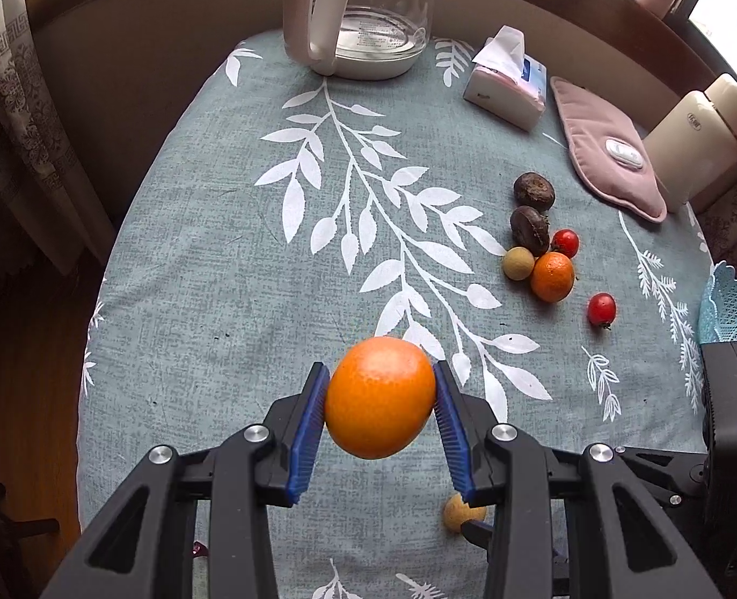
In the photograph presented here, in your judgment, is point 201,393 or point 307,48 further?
point 307,48

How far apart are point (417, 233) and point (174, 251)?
0.182 metres

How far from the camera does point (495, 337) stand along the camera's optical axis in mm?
229

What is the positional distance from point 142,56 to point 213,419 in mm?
668

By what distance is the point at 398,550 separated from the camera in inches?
6.49

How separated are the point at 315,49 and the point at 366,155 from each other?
140 mm

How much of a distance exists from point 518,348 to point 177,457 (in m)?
0.226

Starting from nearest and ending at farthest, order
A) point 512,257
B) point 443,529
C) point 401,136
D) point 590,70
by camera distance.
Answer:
point 443,529 → point 512,257 → point 401,136 → point 590,70

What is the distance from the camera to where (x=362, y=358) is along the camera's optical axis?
108 mm

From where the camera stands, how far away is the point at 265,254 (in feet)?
0.716

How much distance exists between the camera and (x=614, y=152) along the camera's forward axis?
0.297 m

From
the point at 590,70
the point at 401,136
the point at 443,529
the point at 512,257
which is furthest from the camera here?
the point at 590,70

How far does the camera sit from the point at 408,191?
10.14 inches

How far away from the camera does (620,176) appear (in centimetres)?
28.7

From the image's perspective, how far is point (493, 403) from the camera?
0.688ft

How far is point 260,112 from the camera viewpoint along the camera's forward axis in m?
0.258

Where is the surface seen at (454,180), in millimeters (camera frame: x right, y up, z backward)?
(75, 104, -269)

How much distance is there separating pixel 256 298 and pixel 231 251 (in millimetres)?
39

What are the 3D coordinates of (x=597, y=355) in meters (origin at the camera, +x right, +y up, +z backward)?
(0.199, -0.051, -0.236)

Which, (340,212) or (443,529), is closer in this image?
(443,529)

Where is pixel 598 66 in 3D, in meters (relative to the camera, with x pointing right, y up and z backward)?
(0.408, 0.413, -0.369)

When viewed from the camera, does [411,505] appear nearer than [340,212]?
Yes

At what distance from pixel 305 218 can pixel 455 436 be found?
191mm
